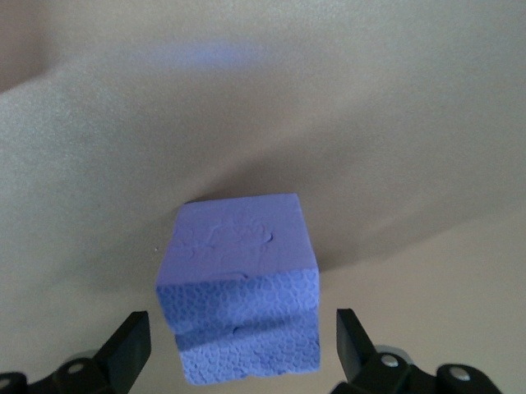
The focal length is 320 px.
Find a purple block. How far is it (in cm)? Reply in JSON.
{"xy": [238, 281], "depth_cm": 11.1}
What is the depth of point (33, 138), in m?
0.141
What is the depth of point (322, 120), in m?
0.145
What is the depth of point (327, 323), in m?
0.209
